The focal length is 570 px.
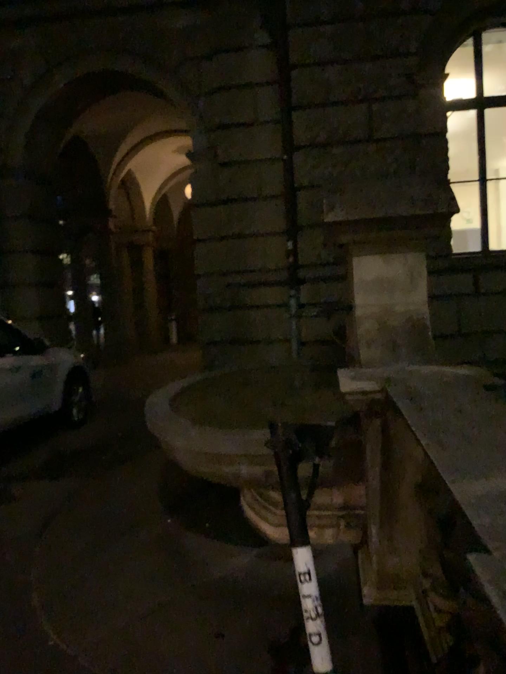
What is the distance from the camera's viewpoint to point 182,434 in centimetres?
307

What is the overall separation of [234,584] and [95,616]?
27.2 inches

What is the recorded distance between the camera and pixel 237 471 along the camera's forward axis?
2773 millimetres

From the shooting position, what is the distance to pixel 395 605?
2.44 m

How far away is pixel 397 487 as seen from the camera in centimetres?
245

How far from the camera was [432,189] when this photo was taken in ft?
10.8

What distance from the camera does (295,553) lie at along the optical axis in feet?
4.46

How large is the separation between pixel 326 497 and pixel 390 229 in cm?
158

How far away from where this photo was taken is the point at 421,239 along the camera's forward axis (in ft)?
10.4

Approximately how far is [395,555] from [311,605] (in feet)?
3.95

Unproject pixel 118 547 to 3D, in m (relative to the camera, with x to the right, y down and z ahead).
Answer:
(-0.80, 1.31, 3.39)

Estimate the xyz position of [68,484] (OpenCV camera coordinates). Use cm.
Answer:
(-150, 127, 462)

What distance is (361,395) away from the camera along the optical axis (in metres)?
2.53

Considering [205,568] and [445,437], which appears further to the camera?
[205,568]

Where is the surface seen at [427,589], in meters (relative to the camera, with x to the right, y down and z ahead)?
(0.70, 1.04, 2.25)

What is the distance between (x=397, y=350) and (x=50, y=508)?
275cm

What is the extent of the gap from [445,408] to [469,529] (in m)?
0.39

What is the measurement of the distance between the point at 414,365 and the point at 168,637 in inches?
64.3

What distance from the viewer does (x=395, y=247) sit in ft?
10.5
